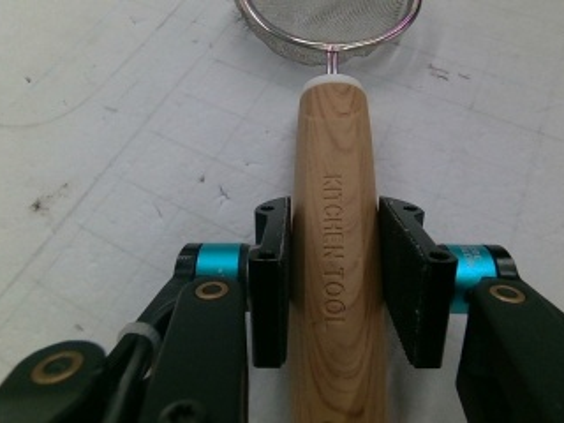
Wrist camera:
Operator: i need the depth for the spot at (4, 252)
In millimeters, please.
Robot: 119 millimeters
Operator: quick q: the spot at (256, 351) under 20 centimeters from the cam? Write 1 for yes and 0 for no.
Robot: 1
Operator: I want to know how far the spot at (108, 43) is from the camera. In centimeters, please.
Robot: 15.9 centimeters
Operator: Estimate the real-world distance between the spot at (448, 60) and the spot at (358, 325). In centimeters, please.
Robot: 11.6 centimeters
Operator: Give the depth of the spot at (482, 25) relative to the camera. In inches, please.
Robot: 6.0 inches
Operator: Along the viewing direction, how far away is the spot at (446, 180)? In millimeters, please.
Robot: 122 millimeters
